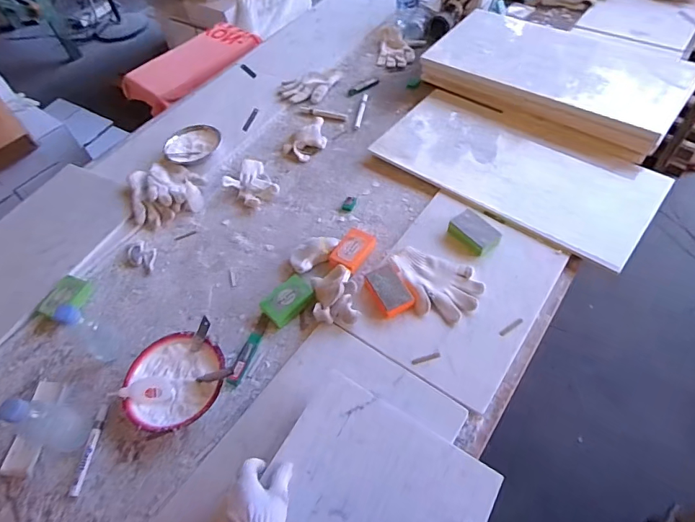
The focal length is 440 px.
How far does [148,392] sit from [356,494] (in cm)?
39.0

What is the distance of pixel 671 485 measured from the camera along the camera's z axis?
1309 mm

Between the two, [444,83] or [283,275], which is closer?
[283,275]

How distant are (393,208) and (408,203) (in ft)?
0.121

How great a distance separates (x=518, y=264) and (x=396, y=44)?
90.9cm

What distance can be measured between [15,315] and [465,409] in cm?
93.0

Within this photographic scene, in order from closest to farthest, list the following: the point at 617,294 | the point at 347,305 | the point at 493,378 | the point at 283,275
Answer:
the point at 493,378 < the point at 347,305 < the point at 283,275 < the point at 617,294

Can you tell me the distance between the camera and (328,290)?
32.90 inches

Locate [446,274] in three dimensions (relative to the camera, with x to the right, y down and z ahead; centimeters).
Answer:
(19.6, 2.6, 86.2)

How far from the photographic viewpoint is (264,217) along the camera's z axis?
1.027 m

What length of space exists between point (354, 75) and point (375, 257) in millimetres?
682

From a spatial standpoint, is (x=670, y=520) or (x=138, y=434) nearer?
(x=138, y=434)

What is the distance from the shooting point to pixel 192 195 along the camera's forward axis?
3.443 feet

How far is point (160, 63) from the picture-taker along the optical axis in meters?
1.889

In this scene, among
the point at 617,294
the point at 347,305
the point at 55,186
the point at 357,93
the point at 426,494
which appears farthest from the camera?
the point at 617,294

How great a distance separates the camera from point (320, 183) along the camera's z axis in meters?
1.090

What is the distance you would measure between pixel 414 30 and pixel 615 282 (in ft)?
3.991

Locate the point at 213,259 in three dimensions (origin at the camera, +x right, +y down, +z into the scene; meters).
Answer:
(-0.298, -0.002, 0.973)

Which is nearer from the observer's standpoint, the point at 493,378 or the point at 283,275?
the point at 493,378

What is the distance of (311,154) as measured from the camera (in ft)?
3.752

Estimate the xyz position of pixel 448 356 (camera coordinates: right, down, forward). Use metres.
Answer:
(0.179, 0.169, 0.772)

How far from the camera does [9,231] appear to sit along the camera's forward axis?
1.066 m

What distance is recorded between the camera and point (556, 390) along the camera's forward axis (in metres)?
1.561
